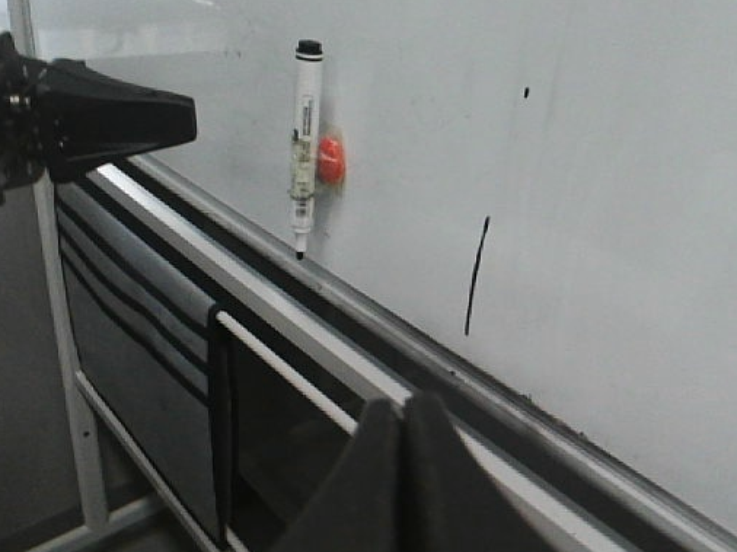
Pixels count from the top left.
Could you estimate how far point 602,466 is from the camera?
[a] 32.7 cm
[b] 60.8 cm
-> [a] 32.7 cm
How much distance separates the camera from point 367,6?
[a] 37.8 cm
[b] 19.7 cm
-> [a] 37.8 cm
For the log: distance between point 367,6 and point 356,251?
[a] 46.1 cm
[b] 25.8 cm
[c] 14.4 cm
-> [c] 14.4 cm
